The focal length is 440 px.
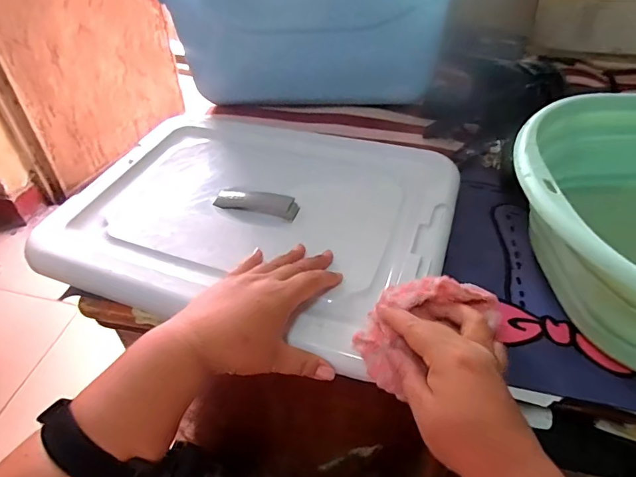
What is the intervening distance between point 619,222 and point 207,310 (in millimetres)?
486

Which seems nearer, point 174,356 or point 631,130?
point 174,356

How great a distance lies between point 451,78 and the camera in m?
0.674

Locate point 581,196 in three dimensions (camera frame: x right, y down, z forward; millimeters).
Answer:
(322, -51, 536)

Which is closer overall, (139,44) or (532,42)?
(532,42)

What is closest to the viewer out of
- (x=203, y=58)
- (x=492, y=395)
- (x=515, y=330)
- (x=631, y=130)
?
(x=492, y=395)

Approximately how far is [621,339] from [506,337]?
3.38 inches

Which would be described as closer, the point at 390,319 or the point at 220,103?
the point at 390,319

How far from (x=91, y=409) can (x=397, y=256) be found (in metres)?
0.297

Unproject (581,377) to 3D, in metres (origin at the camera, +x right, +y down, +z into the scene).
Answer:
(0.224, 0.118, 0.374)

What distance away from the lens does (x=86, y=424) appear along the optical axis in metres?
0.279

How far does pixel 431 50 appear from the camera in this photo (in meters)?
0.618

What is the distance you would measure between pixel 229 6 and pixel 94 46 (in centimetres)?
133.1

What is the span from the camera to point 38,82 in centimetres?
151.9

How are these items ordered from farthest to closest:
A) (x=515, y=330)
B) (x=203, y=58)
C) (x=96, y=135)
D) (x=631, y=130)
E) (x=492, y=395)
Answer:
(x=96, y=135)
(x=203, y=58)
(x=631, y=130)
(x=515, y=330)
(x=492, y=395)

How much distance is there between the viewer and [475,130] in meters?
0.646

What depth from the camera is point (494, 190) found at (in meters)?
0.554

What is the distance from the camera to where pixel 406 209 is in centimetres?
50.1

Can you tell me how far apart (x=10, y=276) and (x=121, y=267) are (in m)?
1.288

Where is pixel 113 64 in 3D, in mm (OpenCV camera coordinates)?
(-822, -703, 1771)

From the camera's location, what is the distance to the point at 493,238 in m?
0.489

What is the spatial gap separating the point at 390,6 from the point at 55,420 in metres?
0.596

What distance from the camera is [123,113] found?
73.22 inches
